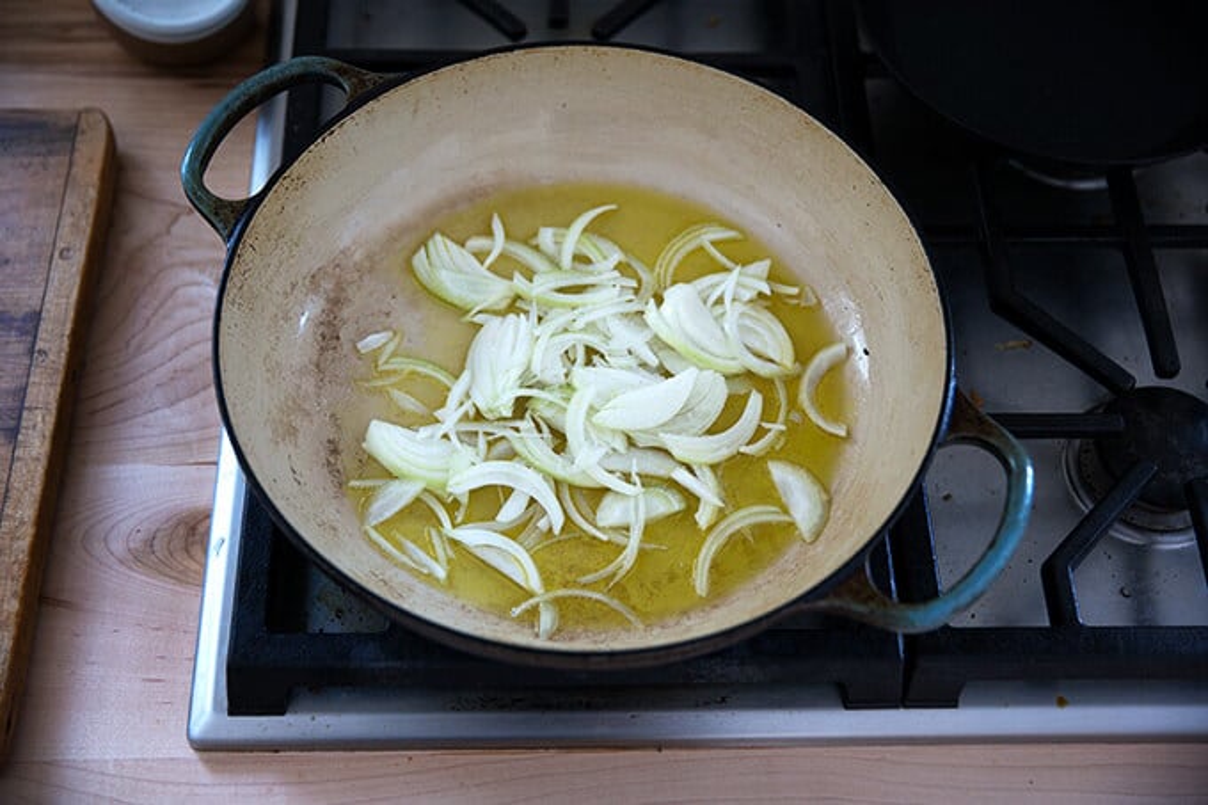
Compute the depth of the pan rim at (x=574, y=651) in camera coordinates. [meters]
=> The camera is 0.759 m from the pan rim at (x=574, y=651).
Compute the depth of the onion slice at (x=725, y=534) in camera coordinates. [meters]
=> The camera is 0.859 m from the onion slice at (x=725, y=534).
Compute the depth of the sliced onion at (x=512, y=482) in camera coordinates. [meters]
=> The camera is 0.863 m from the sliced onion at (x=512, y=482).
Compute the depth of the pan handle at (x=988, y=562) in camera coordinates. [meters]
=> The camera is 0.777 m from the pan handle at (x=988, y=562).
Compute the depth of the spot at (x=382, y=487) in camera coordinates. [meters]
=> The camera is 0.867 m from the spot at (x=382, y=487).
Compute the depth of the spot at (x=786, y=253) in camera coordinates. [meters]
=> The camera is 0.941 m from the spot at (x=786, y=253).
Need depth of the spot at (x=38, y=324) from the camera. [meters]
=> Depth: 0.915 m.
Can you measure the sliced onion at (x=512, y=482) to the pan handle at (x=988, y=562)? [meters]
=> I get 0.218 m.
